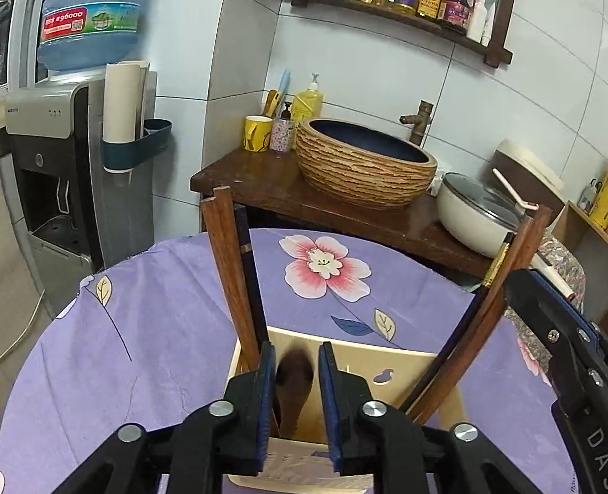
how far away is the woven basin at (x=364, y=162) from the camera in this shot
No need to be exact. The woven basin at (x=364, y=162) sits about 0.63 m away.
The cream plastic utensil holder at (x=399, y=364) is it farther from camera than the lidded white pot at (x=478, y=216)? No
Need to know the nearer one: the purple flowered tablecloth at (x=148, y=329) or the dark wooden spoon at (x=293, y=383). That would be the dark wooden spoon.
distance from camera to the wooden counter at (x=256, y=186)? No need to be exact. Somewhere near 0.70 m.
I need to know which of the spot at pixel (x=533, y=115) and the spot at pixel (x=118, y=131) is farther from the camera. That's the spot at pixel (x=533, y=115).
How far from the cream plastic utensil holder at (x=399, y=364) is the spot at pixel (x=533, y=115)? No need to be exact. Roughly 1.14 m.
What distance separates the spot at pixel (x=78, y=96) from the camera? No need to be exact. The depth is 0.40 m.
